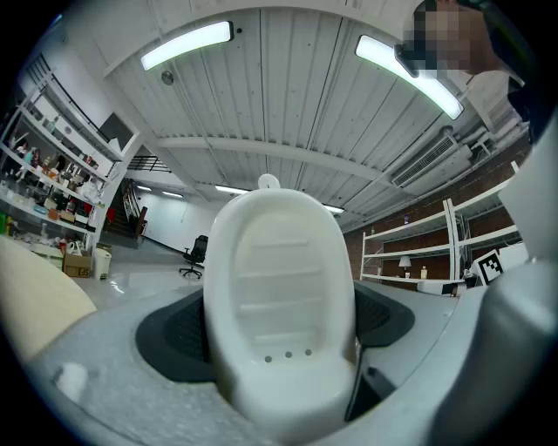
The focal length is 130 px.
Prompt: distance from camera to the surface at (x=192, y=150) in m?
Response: 2.39 metres

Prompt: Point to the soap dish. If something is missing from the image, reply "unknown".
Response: (x=279, y=296)

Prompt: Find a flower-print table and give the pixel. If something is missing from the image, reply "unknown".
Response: unknown

